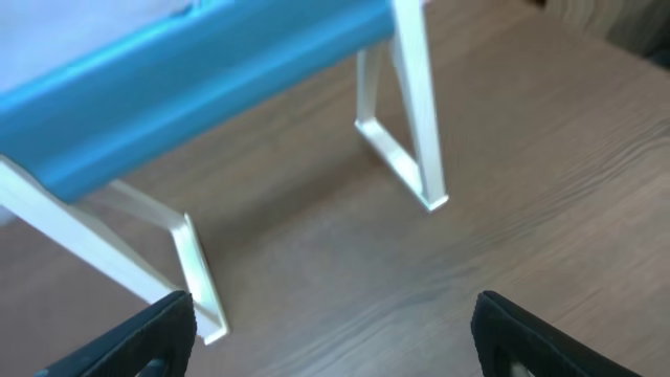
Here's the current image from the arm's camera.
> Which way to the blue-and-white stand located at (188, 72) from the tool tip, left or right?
For the blue-and-white stand located at (188, 72), it's left.
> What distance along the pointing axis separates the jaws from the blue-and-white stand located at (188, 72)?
Still 5.4 inches.
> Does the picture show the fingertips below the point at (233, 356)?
No.
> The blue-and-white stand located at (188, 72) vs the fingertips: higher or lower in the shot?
The blue-and-white stand located at (188, 72) is higher in the shot.
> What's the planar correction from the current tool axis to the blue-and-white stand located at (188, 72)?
The gripper should go 3.5 inches to the left and 1.5 inches up.
